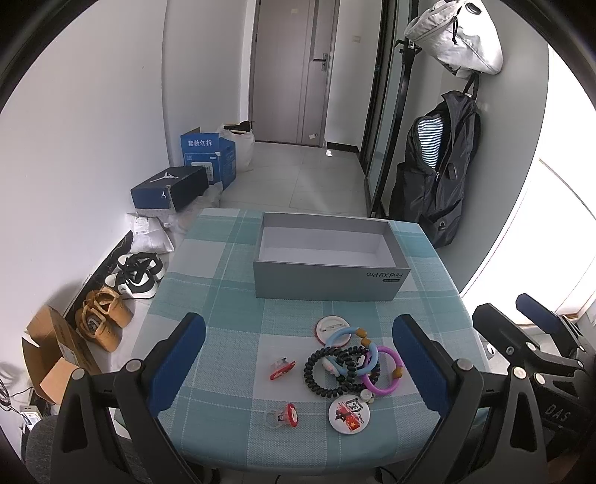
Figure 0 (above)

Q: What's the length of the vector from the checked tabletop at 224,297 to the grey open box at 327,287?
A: 0.13 m
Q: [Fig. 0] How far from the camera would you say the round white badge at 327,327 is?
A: 0.25 m
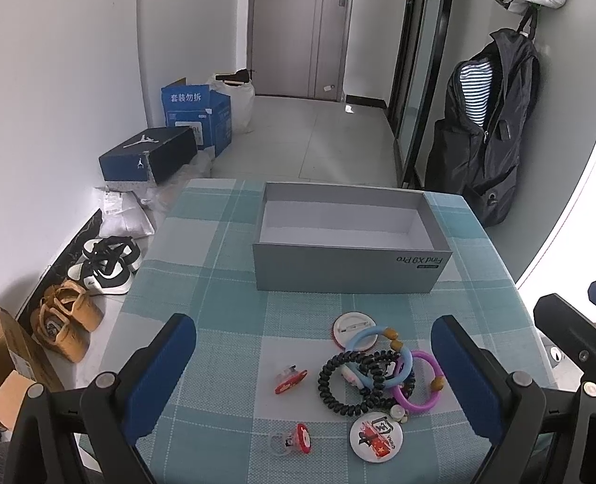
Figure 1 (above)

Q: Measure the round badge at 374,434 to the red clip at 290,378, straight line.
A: 0.08 m
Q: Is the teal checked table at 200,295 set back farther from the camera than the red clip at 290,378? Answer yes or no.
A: yes
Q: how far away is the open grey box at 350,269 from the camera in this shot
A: 0.26 m
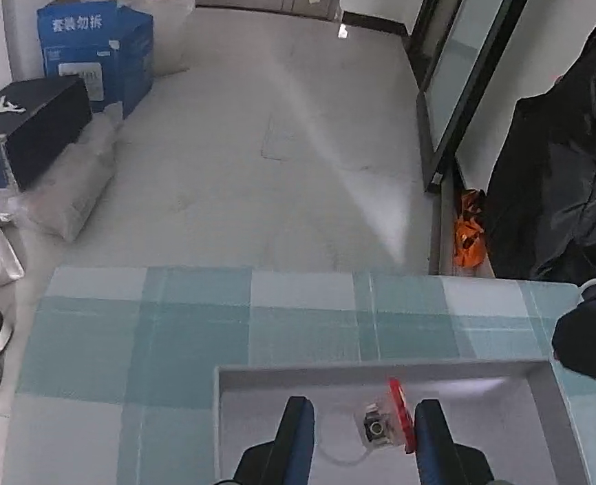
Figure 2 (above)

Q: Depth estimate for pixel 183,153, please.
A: 1.10 m
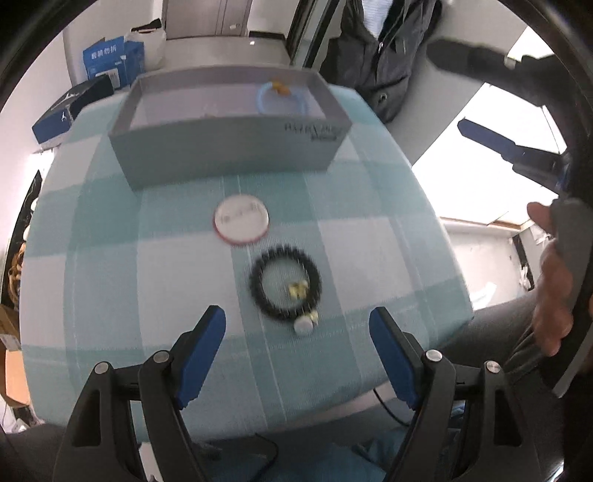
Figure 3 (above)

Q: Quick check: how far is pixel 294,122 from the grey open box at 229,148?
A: 0.05 m
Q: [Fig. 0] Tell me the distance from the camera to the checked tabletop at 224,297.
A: 0.27 m
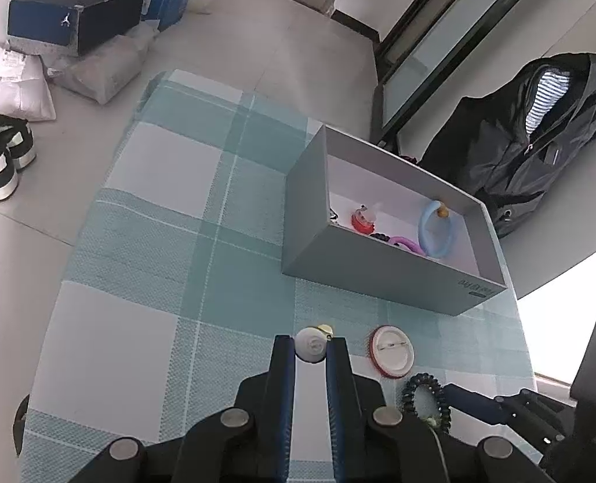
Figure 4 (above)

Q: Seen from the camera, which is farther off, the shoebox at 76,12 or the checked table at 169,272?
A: the shoebox
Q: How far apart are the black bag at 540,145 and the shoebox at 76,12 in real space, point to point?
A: 0.98 m
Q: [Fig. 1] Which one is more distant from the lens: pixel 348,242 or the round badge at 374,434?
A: pixel 348,242
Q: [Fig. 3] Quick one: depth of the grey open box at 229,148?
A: 0.15 m
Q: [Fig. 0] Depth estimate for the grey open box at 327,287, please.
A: 0.26 m
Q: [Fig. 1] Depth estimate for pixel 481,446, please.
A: 0.16 m
